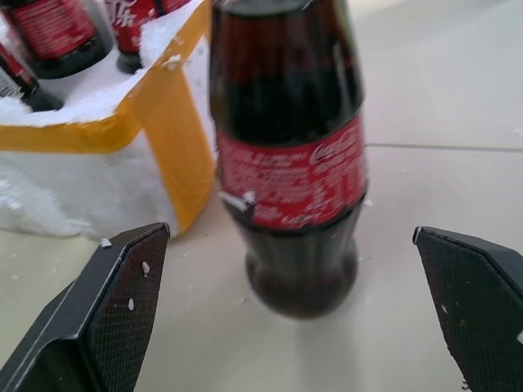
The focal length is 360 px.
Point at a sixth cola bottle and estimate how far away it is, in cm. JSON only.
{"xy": [288, 94], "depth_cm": 9.6}
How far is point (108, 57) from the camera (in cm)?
25.6
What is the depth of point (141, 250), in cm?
8.1
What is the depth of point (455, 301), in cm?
8.2
